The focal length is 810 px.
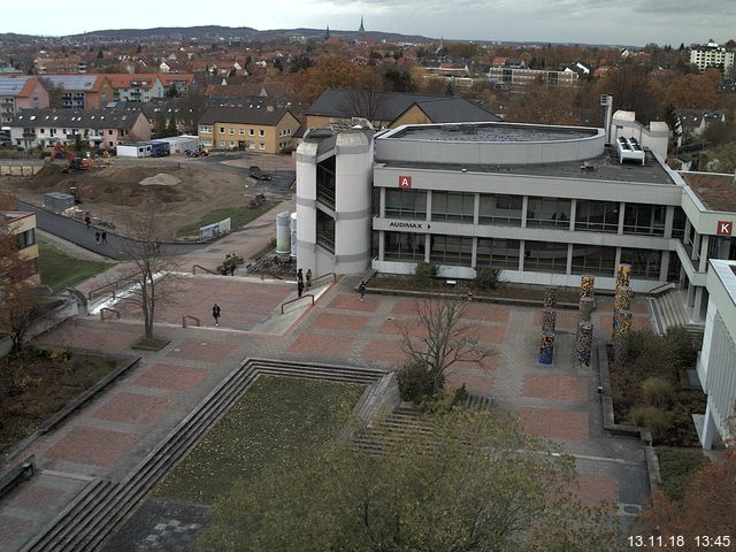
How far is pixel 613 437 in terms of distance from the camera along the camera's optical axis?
27641 millimetres

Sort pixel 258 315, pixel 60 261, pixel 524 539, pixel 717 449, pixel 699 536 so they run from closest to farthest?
pixel 699 536 < pixel 524 539 < pixel 717 449 < pixel 258 315 < pixel 60 261

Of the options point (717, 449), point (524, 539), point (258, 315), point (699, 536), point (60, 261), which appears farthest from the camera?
point (60, 261)

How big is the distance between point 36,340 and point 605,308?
27.0 meters

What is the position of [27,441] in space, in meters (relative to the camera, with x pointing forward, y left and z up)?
(26.81, 11.29, -5.46)

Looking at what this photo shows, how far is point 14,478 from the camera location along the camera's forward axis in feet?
79.7

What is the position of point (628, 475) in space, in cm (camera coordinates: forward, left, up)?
(2522, -811, -621)

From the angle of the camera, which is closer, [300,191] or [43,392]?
[43,392]

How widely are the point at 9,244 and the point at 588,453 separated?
76.8ft

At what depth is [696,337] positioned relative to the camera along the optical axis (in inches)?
1363

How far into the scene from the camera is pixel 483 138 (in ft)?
171

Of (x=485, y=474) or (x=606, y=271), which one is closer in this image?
(x=485, y=474)

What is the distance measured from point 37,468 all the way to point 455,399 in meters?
14.2

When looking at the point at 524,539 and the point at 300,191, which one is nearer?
the point at 524,539

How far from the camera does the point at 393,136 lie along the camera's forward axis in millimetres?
50719

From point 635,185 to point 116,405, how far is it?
1072 inches

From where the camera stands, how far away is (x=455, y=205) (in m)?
43.9

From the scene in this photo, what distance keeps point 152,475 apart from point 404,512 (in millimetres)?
13066

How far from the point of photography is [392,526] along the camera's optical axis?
49.3 feet

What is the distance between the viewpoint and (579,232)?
139 feet

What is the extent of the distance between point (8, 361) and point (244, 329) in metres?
10.1

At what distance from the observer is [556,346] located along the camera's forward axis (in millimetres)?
35812

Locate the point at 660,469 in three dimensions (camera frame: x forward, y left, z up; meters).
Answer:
(24.86, -8.99, -5.95)
